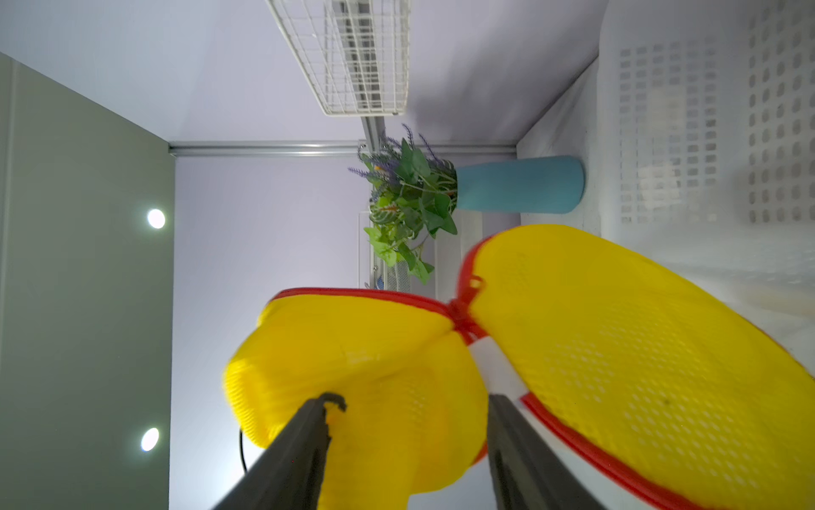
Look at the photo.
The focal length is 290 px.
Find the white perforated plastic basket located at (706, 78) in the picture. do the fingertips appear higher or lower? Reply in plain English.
In the picture, the fingertips appear lower than the white perforated plastic basket located at (706, 78).
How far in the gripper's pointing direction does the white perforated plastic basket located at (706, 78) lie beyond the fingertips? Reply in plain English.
The white perforated plastic basket located at (706, 78): 9.7 inches.
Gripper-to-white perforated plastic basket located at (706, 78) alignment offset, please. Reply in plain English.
Correction is 11.2 inches right and 4.0 inches up.
